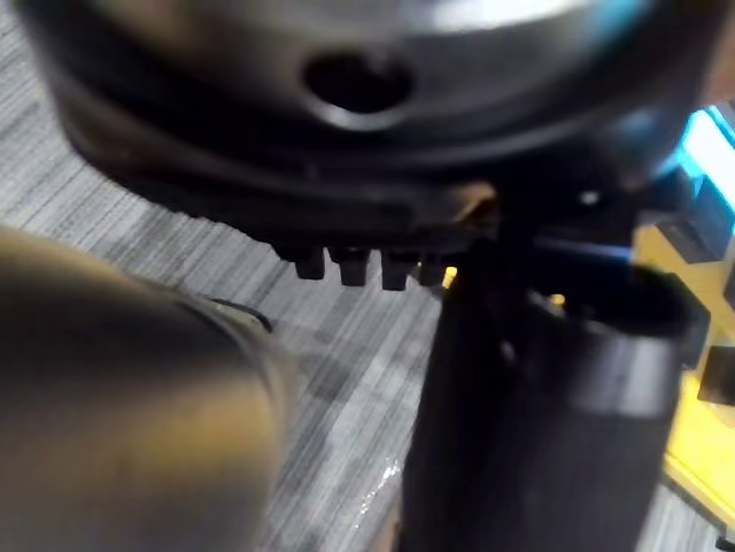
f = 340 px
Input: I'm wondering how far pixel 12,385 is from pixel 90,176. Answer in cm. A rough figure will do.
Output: About 55 centimetres apart.
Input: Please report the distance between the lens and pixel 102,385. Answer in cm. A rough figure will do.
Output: 10 centimetres or so.
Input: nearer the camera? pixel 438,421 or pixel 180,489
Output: Pixel 438,421, it seems.
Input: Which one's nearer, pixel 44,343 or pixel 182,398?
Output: It looks like pixel 44,343 is nearer.
